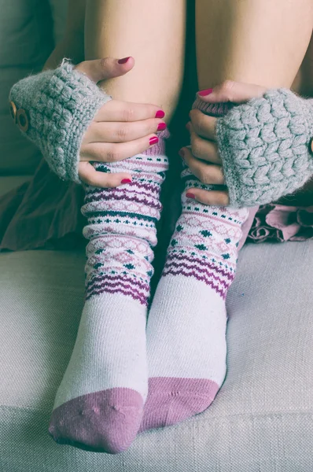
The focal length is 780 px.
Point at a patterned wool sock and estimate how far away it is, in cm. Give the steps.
Pixel: (192, 307)
Opposite edges: (173, 423), (225, 107)
Apparent size = √((225 − 173)² + (423 − 107)²) = 320 px
Actual size ≈ 29.6 cm
Distance from the camera = focal length × actual size / apparent size = 780 × 29.6 / 320 = 72.2 cm
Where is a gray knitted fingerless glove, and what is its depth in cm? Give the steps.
Pixel: (57, 115)
Opposite edges: (62, 61), (64, 179)
Apparent size = √((64 − 62)² + (179 − 61)²) = 118 px
Actual size ≈ 11.1 cm
Distance from the camera = focal length × actual size / apparent size = 780 × 11.1 / 118 = 73.4 cm
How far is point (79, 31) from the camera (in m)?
0.877
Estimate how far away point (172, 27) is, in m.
0.759
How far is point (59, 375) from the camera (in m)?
0.693
